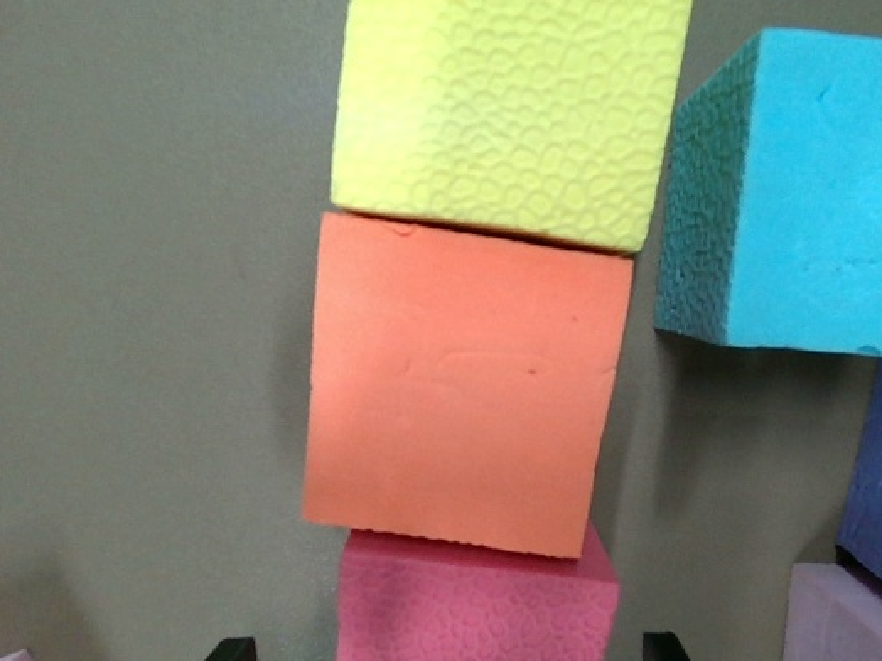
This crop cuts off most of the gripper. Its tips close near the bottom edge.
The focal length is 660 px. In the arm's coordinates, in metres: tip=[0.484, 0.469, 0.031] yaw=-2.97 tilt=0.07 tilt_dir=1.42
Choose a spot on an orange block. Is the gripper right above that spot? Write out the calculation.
Orange block: pixel (467, 346)
Going straight down, the gripper lands at: (453, 644)
Offset right in the image ≈ 0.007 m
Offset up in the image ≈ 0.078 m
Image right, in the arm's axes = (cos(yaw), sin(yaw)) = (cos(-2.97), sin(-2.97)) = (-0.985, -0.171)
Image up, in the arm's axes = (-sin(yaw), cos(yaw)) = (0.171, -0.985)
Move = offset right · image right + offset up · image up = 0.007 · (-0.985, -0.171) + 0.078 · (0.171, -0.985) = (0.006, -0.078) m
Target = tip + move = (0.484, 0.469) + (0.006, -0.078) = (0.490, 0.391) m
Length of the move = √(0.006² + (-0.078)²) = 0.078 m
Lined up (within 0.02 m)? 0.078 ≥ 0.02, so no
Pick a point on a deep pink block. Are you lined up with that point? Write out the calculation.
Deep pink block: pixel (471, 648)
Going straight down, the gripper lands at: (453, 644)
Offset right in the image ≈ 0.006 m
Offset up in the image ≈ 0.019 m
Image right, in the arm's axes = (cos(yaw), sin(yaw)) = (cos(-2.97), sin(-2.97)) = (-0.985, -0.171)
Image up, in the arm's axes = (-sin(yaw), cos(yaw)) = (0.171, -0.985)
Move = offset right · image right + offset up · image up = 0.006 · (-0.985, -0.171) + 0.019 · (0.171, -0.985) = (-0.003, -0.020) m
Target = tip + move = (0.484, 0.469) + (-0.003, -0.020) = (0.481, 0.449) m
Length of the move = √((-0.003)² + (-0.020)²) = 0.02022 m
Lined up (within 0.02 m)? 0.02022 ≥ 0.02, so no
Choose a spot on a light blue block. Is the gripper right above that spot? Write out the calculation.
Light blue block: pixel (850, 214)
Going straight down, the gripper lands at: (453, 644)
Offset right in the image ≈ 0.079 m
Offset up in the image ≈ 0.101 m
Image right, in the arm's axes = (cos(yaw), sin(yaw)) = (cos(-2.97), sin(-2.97)) = (-0.985, -0.171)
Image up, in the arm's axes = (-sin(yaw), cos(yaw)) = (0.171, -0.985)
Move = offset right · image right + offset up · image up = 0.079 · (-0.985, -0.171) + 0.101 · (0.171, -0.985) = (-0.061, -0.113) m
Target = tip + move = (0.484, 0.469) + (-0.061, -0.113) = (0.423, 0.356) m
Length of the move = √((-0.061)² + (-0.113)²) = 0.128 m
Lined up (within 0.02 m)? 0.128 ≥ 0.02, so no
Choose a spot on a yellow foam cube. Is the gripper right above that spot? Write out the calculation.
Yellow foam cube: pixel (513, 117)
Going straight down, the gripper lands at: (453, 644)
Offset right in the image ≈ 0.015 m
Offset up in the image ≈ 0.116 m
Image right, in the arm's axes = (cos(yaw), sin(yaw)) = (cos(-2.97), sin(-2.97)) = (-0.985, -0.171)
Image up, in the arm's axes = (-sin(yaw), cos(yaw)) = (0.171, -0.985)
Move = offset right · image right + offset up · image up = 0.015 · (-0.985, -0.171) + 0.116 · (0.171, -0.985) = (0.005, -0.117) m
Target = tip + move = (0.484, 0.469) + (0.005, -0.117) = (0.489, 0.352) m
Length of the move = √(0.005² + (-0.117)²) = 0.117 m
Lined up (within 0.02 m)? 0.117 ≥ 0.02, so no
